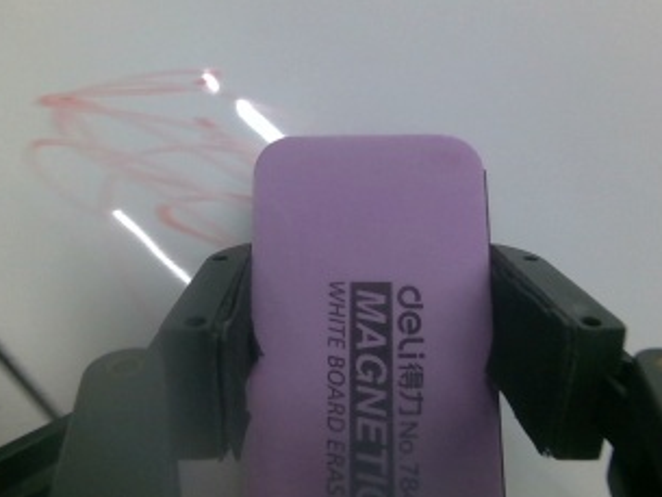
Relative to the camera, the surface at column 543, row 278 sits at a depth of 3.1 inches.
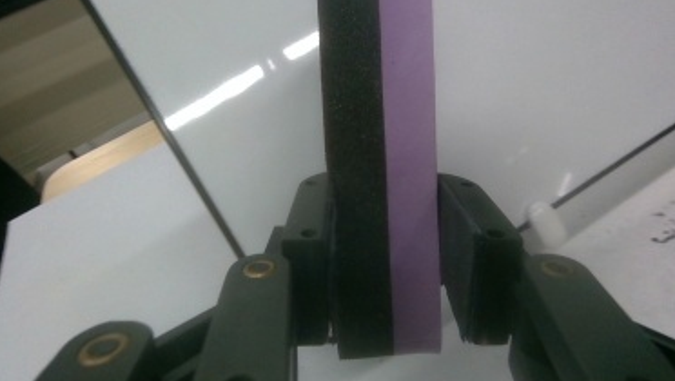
Relative to the camera, the surface at column 661, row 104 sits at a depth of 7.5 inches.
